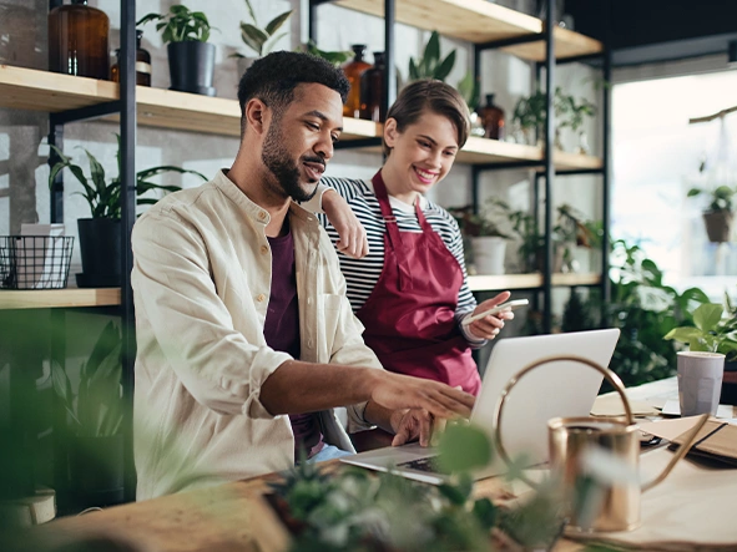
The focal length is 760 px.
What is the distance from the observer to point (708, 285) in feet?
13.5

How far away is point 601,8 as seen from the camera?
4.13 meters

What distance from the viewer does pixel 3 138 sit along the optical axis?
2167 millimetres

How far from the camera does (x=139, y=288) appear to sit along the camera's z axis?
1.41m

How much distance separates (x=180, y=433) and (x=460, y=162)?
261cm

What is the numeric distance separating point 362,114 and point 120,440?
2.61 meters

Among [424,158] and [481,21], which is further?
[481,21]

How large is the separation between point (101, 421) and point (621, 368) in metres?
3.64

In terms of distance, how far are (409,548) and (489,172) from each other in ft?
12.0

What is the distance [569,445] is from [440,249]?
5.15 feet

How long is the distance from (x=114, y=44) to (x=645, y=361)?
2759 millimetres

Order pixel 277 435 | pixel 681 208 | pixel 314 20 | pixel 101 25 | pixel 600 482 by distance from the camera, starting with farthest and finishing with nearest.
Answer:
pixel 681 208 > pixel 314 20 > pixel 101 25 > pixel 277 435 > pixel 600 482

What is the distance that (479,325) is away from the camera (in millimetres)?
2136

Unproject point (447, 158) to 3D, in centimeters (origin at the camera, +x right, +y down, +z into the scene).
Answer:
(24, -36, 235)

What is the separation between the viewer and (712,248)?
4121mm

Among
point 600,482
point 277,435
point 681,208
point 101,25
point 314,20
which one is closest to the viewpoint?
point 600,482

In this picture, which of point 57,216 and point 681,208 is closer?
point 57,216

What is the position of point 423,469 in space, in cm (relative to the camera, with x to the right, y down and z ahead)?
(8, 28, 109)

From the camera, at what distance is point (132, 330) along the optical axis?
6.81 feet

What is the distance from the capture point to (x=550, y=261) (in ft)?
11.7

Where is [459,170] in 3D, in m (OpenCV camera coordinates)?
(0.45, -0.52, 3.77)

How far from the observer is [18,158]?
219cm

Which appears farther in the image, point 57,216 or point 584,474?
point 57,216
